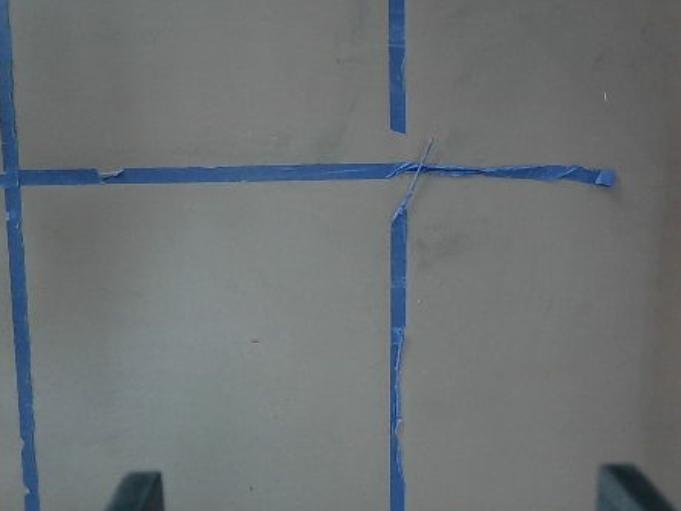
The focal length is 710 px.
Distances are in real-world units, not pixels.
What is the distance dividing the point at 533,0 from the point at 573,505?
0.326 meters

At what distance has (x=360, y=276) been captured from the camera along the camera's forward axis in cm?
45.3

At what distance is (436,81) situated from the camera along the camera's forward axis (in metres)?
0.434

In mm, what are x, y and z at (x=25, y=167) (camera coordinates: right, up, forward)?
(-197, 55, 437)

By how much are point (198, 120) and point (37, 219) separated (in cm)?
12.0

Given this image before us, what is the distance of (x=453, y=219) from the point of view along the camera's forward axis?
1.469 ft

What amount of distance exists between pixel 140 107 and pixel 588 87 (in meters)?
0.276

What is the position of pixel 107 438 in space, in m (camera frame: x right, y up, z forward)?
(-0.153, -0.120, 0.467)

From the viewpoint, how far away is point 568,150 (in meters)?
0.442

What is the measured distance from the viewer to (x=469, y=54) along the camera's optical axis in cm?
43.1

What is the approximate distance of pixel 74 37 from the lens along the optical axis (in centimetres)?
42.5

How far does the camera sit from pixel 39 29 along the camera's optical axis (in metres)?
0.423

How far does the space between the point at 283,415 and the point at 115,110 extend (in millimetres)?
221

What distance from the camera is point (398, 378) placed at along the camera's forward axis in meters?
0.464

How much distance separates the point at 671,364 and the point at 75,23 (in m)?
0.432

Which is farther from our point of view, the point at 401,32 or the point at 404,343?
the point at 404,343

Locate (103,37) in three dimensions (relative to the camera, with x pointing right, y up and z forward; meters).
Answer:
(-0.145, 0.133, 0.425)

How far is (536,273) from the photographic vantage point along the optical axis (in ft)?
1.492

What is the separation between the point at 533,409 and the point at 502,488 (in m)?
0.058

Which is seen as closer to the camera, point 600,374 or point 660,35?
point 660,35
